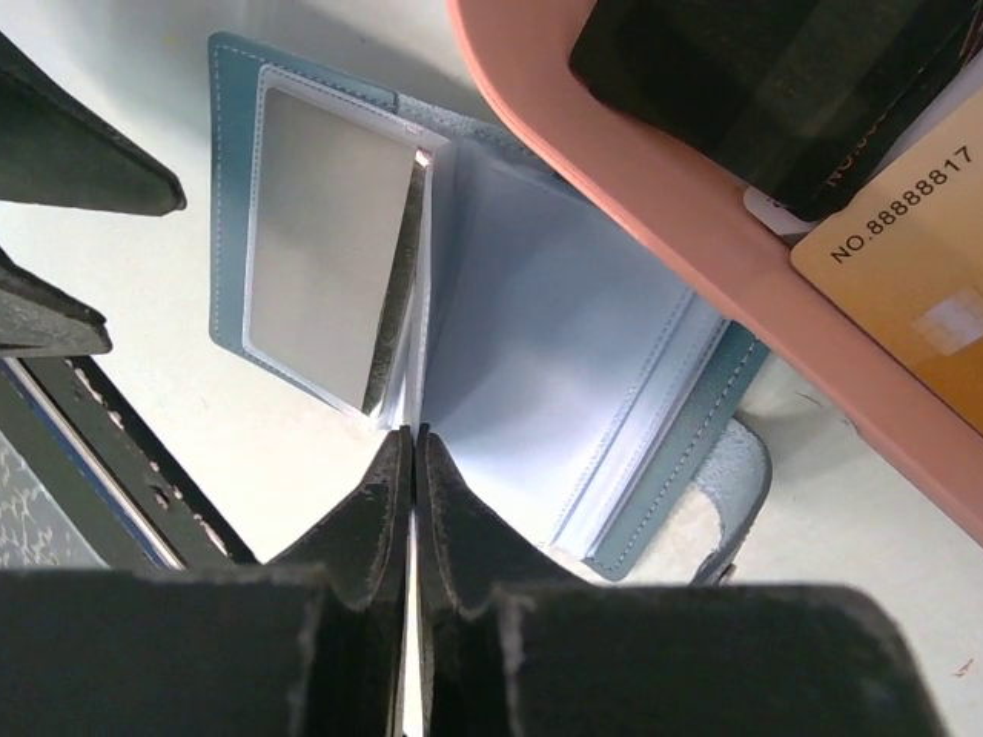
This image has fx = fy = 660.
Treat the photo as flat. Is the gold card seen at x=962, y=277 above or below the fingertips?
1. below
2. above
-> 2
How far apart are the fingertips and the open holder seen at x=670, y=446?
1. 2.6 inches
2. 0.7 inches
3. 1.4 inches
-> 1
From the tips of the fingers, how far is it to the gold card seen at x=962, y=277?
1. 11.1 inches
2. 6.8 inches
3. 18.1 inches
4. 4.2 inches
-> 4
